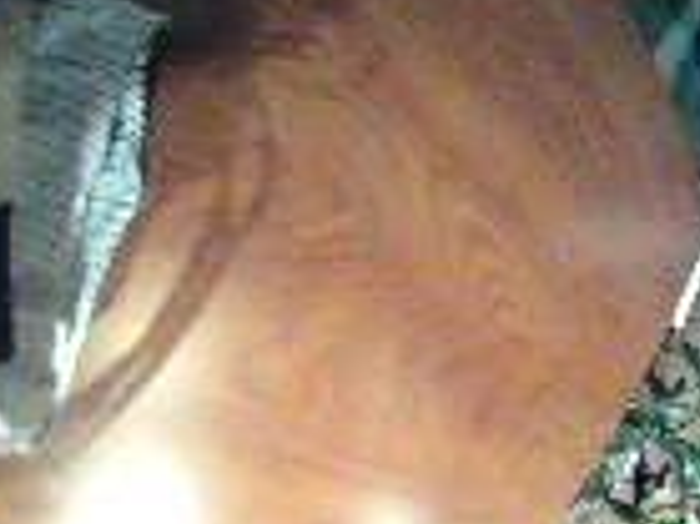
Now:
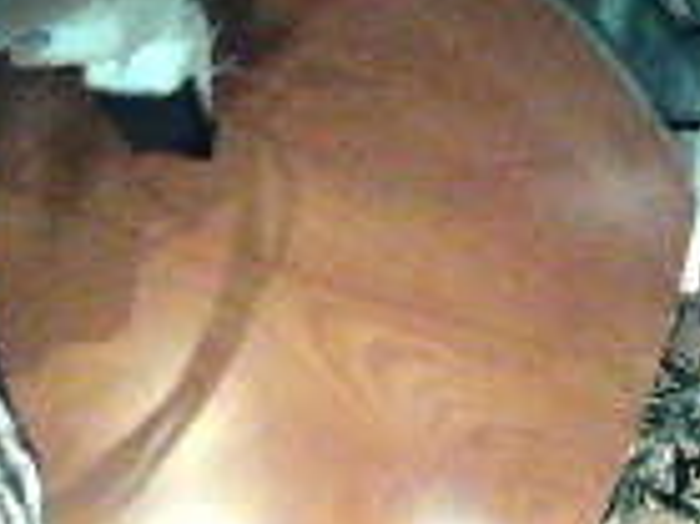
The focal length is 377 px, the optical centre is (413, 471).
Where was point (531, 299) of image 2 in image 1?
[579, 243]
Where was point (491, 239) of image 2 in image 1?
[562, 181]
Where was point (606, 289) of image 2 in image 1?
[632, 263]
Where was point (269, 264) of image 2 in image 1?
[409, 120]
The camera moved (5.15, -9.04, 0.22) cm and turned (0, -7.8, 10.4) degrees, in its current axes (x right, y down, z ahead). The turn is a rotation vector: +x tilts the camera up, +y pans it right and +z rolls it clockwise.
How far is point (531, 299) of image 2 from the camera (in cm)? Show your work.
In image 1: (579, 243)
Lens distortion: too large to triangulate
Depth by eye ≈ 24.1 cm
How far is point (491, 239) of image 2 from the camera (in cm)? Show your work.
In image 1: (562, 181)
Lens distortion: too large to triangulate
Depth by eye ≈ 20.8 cm
